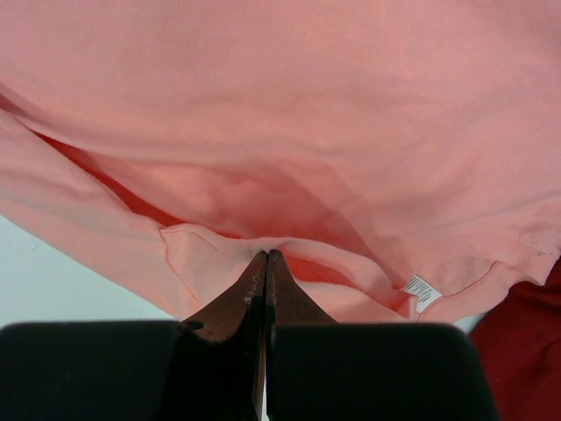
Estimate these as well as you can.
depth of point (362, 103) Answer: ~0.202 m
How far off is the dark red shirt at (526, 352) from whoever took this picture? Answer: ~0.272 m
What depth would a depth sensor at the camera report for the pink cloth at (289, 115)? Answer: ~0.203 m
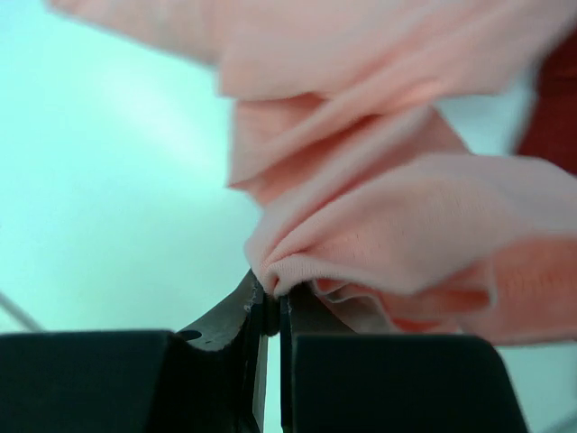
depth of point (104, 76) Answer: ~0.303 m
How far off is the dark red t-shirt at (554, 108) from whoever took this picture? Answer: ~0.248 m
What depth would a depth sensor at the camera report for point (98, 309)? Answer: ~0.366 m
